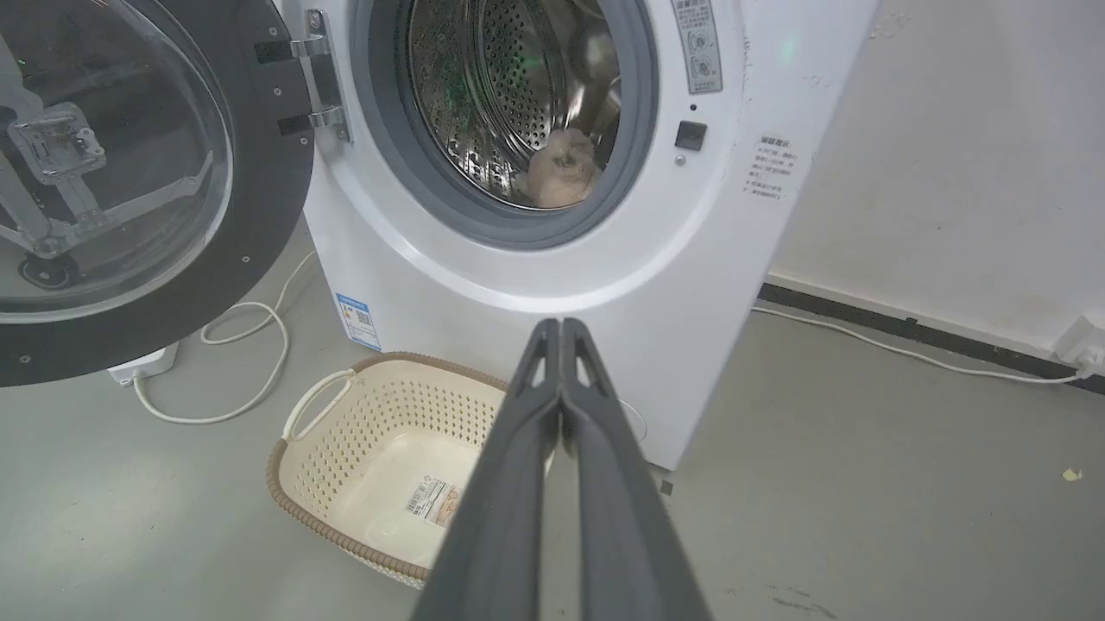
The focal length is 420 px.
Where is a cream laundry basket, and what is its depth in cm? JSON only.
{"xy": [369, 471], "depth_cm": 61.3}
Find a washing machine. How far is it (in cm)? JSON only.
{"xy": [389, 104], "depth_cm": 49.6}
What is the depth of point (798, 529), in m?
0.581
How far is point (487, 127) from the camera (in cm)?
82.4
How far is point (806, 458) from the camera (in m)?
0.666
